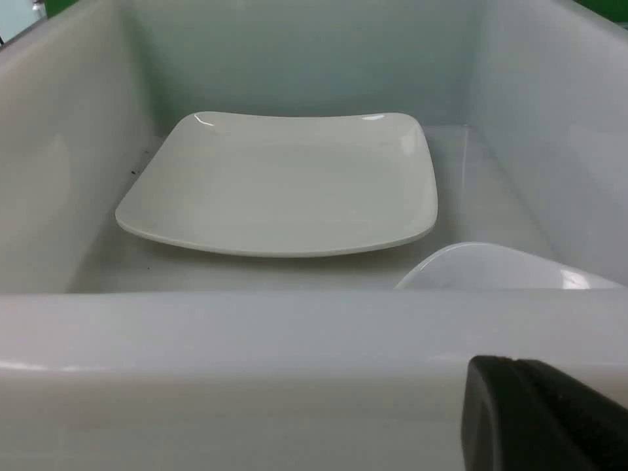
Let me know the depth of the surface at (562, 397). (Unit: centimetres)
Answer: About 9.8 centimetres.
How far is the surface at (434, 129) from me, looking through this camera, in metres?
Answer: About 0.601 metres.
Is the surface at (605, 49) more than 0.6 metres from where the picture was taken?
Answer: No.
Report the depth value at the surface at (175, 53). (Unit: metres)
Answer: About 0.576 metres.
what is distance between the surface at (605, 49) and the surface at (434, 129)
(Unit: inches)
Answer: About 9.4 inches.
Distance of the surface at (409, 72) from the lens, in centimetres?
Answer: About 58.6 centimetres.
